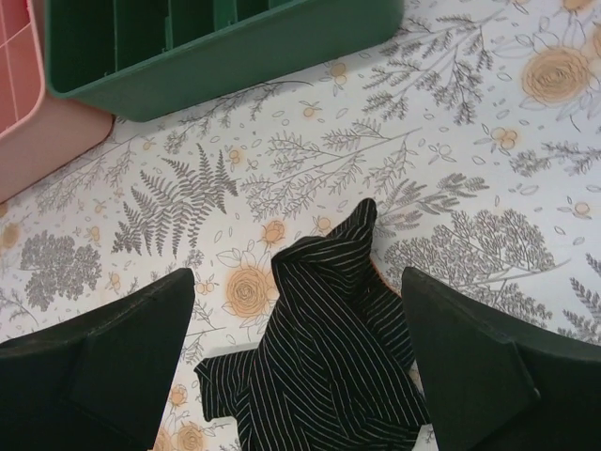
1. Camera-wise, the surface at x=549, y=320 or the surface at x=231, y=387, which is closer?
surface at x=549, y=320
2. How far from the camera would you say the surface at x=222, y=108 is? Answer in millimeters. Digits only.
347
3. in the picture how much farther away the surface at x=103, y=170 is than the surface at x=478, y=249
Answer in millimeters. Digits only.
141
